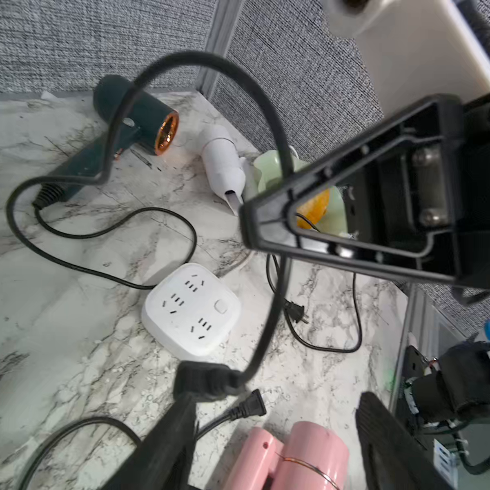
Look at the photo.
Seen in the photo, is the pink blow dryer at pixel (306, 463) positioned left or right of the power strip at pixel (192, 308)?
Answer:
Right
Up or down in the image: which way must the power strip at pixel (192, 308) move to reach the pink blow dryer at pixel (306, 463)?
Answer:
Down
